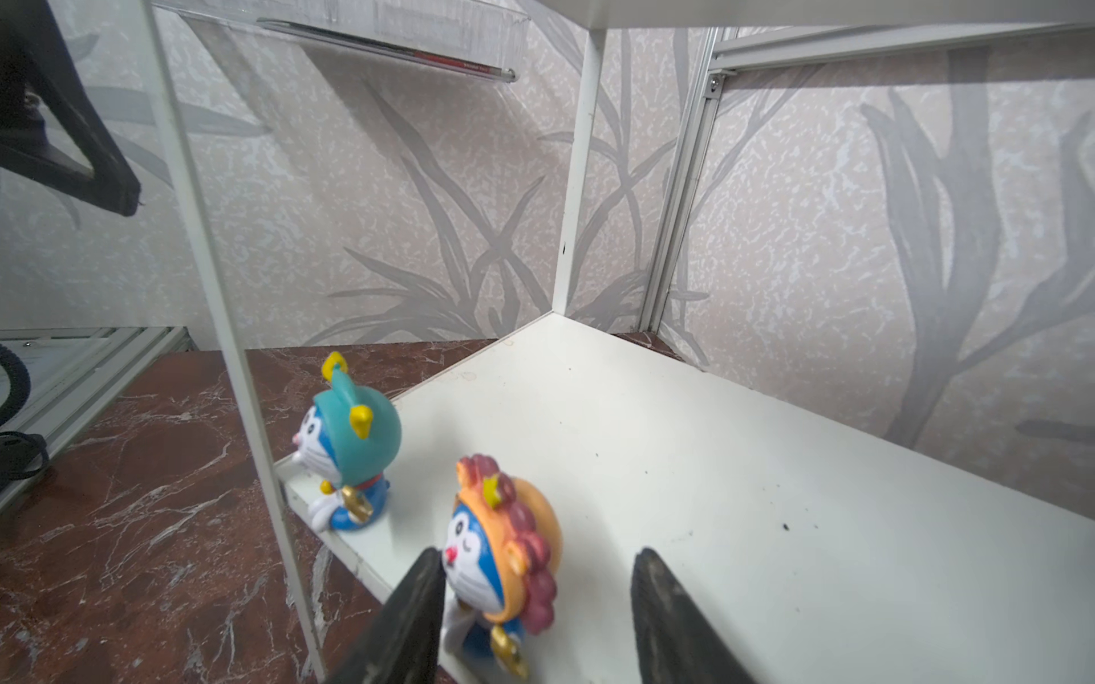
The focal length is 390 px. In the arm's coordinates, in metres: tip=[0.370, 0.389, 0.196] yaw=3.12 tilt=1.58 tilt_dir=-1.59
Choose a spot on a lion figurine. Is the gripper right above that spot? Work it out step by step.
Lion figurine: pixel (503, 550)
Going straight down, the gripper lands at: (529, 565)
Error right in the picture ≈ -0.007 m
Error up in the picture ≈ -0.010 m (measured in the arm's xy plane; from this camera angle, the point appears above the landing spot)
Picture right, in the arm's axes = (cos(yaw), sin(yaw)) = (cos(3.12), sin(3.12)) = (-1.000, 0.022)
Picture up, in the arm's axes = (-sin(yaw), cos(yaw)) = (-0.022, -1.000)
Move = error right * picture right + error up * picture up = -0.007 * (-1.000, 0.022) + (-0.010) * (-0.022, -1.000) = (0.007, 0.010) m
Target = tip + move = (0.370, 0.389) + (0.007, 0.010) = (0.377, 0.399) m
Length of the move = sqrt(0.007^2 + 0.010^2) = 0.012 m
Lined up (within 0.02 m)? 0.012 < 0.02, so yes
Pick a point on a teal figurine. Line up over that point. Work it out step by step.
Teal figurine: pixel (349, 451)
Going straight down, the gripper lands at: (529, 565)
Error right in the picture ≈ -0.050 m
Error up in the picture ≈ 0.021 m
Picture right, in the arm's axes = (cos(yaw), sin(yaw)) = (cos(3.12), sin(3.12)) = (-1.000, 0.022)
Picture up, in the arm's axes = (-sin(yaw), cos(yaw)) = (-0.022, -1.000)
Move = error right * picture right + error up * picture up = -0.050 * (-1.000, 0.022) + 0.021 * (-0.022, -1.000) = (0.050, -0.022) m
Target = tip + move = (0.370, 0.389) + (0.050, -0.022) = (0.420, 0.367) m
Length of the move = sqrt(0.050^2 + (-0.022)^2) = 0.055 m
Already lined up (within 0.02 m)? 0.055 >= 0.02, so no
